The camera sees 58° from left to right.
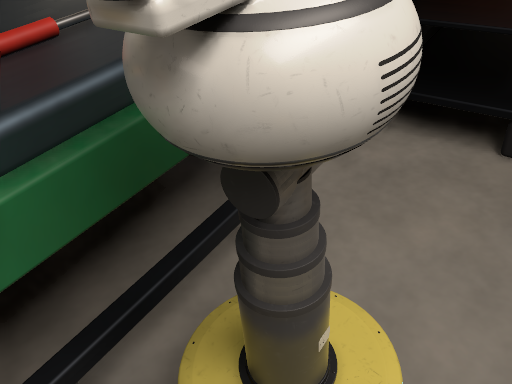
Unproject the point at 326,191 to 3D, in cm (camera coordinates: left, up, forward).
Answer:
(-27.7, 0.2, 181.6)

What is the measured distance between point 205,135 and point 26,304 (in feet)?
4.246

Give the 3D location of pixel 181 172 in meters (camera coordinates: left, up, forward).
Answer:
(0.322, 0.084, 2.000)

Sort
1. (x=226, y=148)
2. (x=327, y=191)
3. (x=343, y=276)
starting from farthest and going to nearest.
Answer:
1. (x=327, y=191)
2. (x=343, y=276)
3. (x=226, y=148)

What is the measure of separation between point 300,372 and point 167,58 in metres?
0.610

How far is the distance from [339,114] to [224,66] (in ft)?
0.366

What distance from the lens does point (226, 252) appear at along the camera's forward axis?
1584mm

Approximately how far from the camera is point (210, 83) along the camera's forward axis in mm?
406

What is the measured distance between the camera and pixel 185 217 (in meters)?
1.752

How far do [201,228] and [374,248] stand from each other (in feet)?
2.037

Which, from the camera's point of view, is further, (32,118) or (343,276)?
(343,276)

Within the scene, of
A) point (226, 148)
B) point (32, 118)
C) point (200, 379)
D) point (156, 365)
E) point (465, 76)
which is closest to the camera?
point (226, 148)

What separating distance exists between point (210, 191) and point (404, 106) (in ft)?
3.691

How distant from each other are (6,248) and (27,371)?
0.772 m

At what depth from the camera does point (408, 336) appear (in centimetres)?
126.8

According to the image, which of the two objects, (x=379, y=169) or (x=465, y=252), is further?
(x=379, y=169)

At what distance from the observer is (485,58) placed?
2191 millimetres

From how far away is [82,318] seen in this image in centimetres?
140.1

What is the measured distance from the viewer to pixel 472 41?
7.793 feet

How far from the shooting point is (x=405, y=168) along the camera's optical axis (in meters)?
1.901

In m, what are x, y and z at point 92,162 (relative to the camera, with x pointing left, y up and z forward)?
(0.267, 0.048, 0.754)

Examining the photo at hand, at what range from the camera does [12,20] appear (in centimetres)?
108.3

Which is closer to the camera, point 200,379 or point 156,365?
point 200,379
